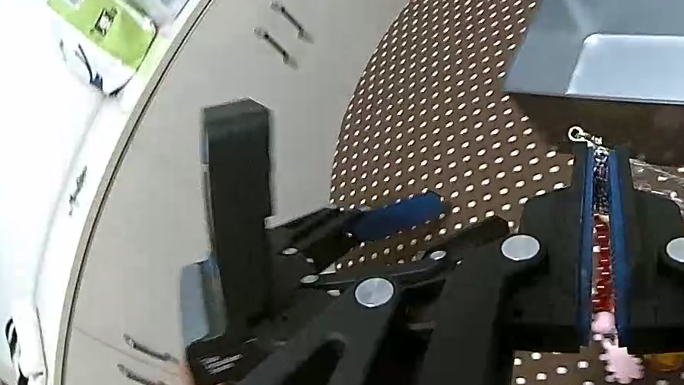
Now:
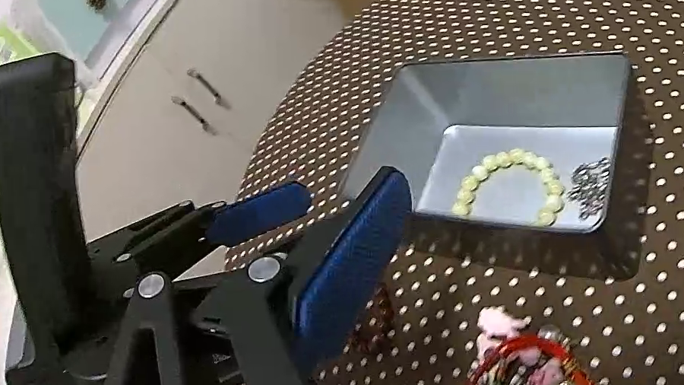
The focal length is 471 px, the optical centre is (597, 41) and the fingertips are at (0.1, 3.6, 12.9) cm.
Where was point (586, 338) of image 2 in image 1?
out of view
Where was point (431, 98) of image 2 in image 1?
[579, 5]
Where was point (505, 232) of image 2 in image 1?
[669, 117]
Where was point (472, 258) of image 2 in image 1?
[622, 155]
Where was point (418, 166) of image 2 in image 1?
[562, 71]
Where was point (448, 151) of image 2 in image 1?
[590, 58]
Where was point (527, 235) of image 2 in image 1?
out of view
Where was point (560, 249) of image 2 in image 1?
out of view
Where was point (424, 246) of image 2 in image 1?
[573, 142]
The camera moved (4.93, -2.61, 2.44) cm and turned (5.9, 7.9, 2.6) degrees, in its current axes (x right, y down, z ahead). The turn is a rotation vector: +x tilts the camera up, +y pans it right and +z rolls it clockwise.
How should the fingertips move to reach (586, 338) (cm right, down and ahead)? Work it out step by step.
Match in image 1: out of view, so can't triangulate
Estimated depth ≈ 19.6 cm
Right of the camera ≈ -0.5 cm
Down from the camera ≈ 14.4 cm
From the fingertips = (right, down, depth) − fingertips = (-0.5, 14.4, 19.6) − (0.1, 3.6, 12.9) = (-0.6, 10.8, 6.7) cm
Is that point where the fingertips would close? no
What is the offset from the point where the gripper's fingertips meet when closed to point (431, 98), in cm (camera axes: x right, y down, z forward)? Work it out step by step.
Match in image 1: (579, 5)
Lens distortion: too large to triangulate
Estimated depth ≈ 28.7 cm
Right of the camera ≈ -10.7 cm
Down from the camera ≈ 3.6 cm
From the fingertips = (right, down, depth) − fingertips = (-10.7, 3.6, 28.7) − (0.1, 3.6, 12.9) = (-10.8, 0.0, 15.8) cm
Is that point where the fingertips would close? no
